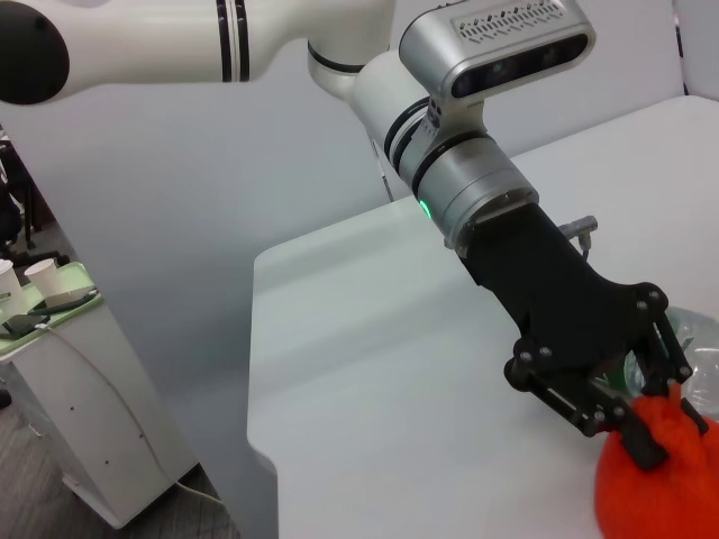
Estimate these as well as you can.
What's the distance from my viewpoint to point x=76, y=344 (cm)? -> 158.9
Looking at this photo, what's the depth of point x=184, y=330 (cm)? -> 92.8
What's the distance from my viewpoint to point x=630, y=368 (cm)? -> 40.0
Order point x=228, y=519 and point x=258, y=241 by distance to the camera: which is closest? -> point x=258, y=241
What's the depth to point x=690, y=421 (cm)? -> 34.6
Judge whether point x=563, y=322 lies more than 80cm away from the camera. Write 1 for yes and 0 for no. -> 0
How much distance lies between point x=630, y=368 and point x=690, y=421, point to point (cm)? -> 5.8
